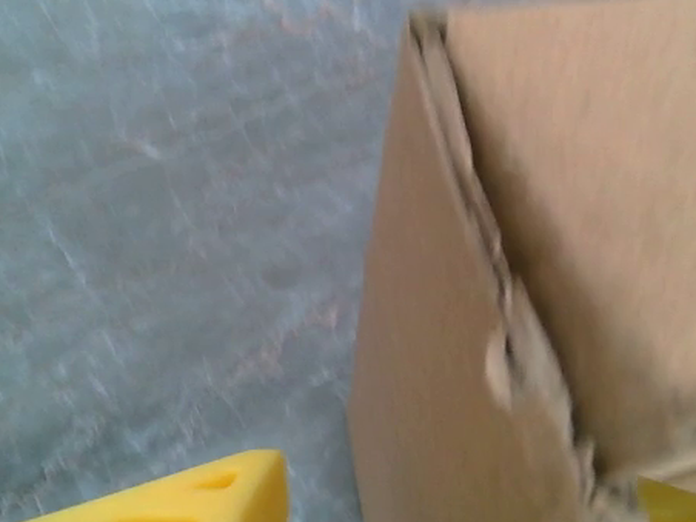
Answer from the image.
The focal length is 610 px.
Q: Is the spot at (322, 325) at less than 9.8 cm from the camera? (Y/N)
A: N
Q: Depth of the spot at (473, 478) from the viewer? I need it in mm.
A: 76
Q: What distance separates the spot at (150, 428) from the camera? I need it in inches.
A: 7.6
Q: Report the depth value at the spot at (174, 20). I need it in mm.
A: 264
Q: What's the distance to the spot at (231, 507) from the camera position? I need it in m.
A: 0.073
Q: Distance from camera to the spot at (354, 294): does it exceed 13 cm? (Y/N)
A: Y
